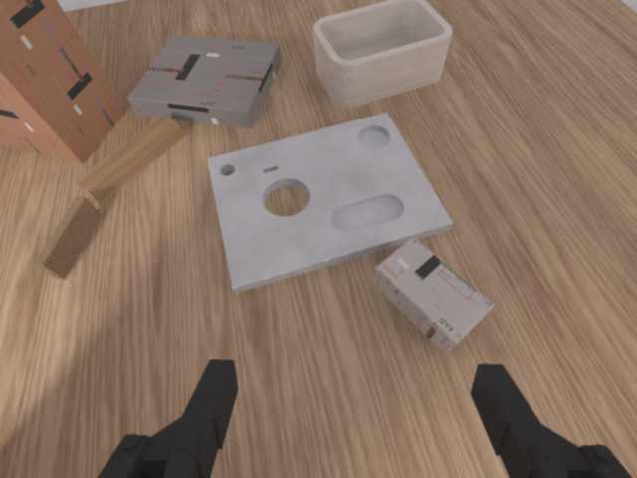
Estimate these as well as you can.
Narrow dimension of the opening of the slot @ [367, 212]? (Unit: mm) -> 26
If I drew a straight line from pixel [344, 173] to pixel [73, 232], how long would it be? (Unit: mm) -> 221
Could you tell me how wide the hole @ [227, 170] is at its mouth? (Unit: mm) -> 13
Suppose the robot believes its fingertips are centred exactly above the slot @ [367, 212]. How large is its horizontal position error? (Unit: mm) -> 142
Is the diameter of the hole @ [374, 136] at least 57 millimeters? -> no
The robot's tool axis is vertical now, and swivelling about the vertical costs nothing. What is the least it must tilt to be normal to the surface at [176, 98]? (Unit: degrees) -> 2
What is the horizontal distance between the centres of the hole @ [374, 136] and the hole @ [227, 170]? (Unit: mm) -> 134
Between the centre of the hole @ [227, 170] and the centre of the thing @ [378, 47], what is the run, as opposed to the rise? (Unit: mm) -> 199
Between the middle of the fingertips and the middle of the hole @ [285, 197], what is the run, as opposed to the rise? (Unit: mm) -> 165
